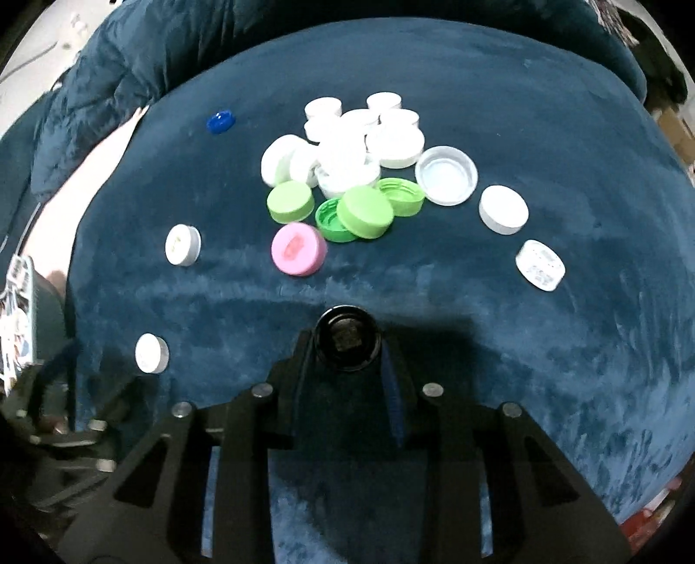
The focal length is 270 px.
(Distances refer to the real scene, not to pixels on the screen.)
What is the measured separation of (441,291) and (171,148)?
1.062 ft

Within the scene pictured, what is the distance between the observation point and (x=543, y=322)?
11.8 cm

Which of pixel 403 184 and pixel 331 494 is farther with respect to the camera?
pixel 403 184

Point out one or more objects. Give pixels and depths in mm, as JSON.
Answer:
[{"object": "pink cap", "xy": [299, 248], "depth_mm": 141}, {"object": "black cap", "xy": [348, 339], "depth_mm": 118}]

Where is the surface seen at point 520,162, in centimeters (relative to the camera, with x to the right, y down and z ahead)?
(13.5, -8.8, 15.8)

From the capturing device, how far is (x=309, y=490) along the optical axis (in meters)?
0.12

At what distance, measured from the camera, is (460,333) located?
12.8 centimetres

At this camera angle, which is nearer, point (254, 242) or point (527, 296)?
point (527, 296)

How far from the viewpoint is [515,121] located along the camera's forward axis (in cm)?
17.5

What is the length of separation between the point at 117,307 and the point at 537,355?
1.061 ft

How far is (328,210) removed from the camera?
148mm

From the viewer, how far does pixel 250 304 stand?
0.519ft

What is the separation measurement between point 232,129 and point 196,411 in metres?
0.26

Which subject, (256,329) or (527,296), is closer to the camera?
(527,296)

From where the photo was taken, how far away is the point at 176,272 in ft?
0.57

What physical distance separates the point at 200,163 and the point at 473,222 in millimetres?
240

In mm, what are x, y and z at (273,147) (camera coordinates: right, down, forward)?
(-46, -85, 157)

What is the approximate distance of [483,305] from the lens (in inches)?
5.05
